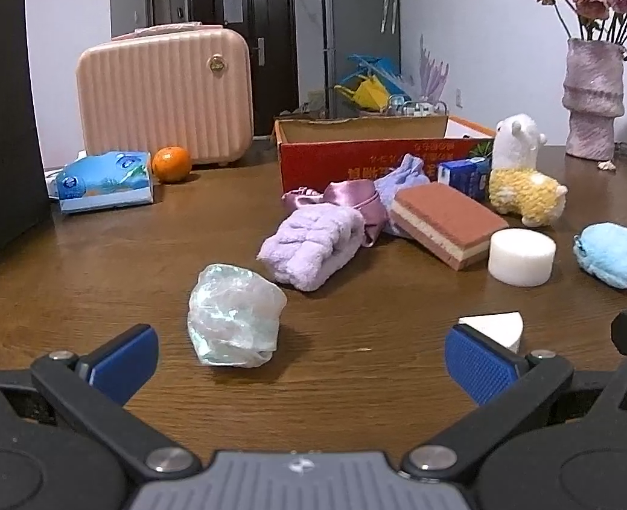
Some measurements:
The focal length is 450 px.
camera-to-point (194, 107) minus camera-to-point (288, 250)? Measure in inches. Answer in JSON. -> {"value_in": 13.2}
camera-to-point (129, 64) minus camera-to-point (229, 334)? Measure in inches. Answer in JSON. -> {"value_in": 15.7}
camera-to-point (607, 122) minus camera-to-point (499, 273)? Measure in inches. Answer in JSON. -> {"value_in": 14.3}
What is the direct line distance between point (229, 334) and point (25, 292)? Measure in inches. Answer in JSON. -> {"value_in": 9.8}
How far is point (25, 292) from me, looking through this camera? Measure in inches. Answer in JSON. -> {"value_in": 14.5}
How far apart, point to point, are point (607, 122) and point (129, 64)? Measure in inches. Answer in JSON. -> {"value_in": 35.2}
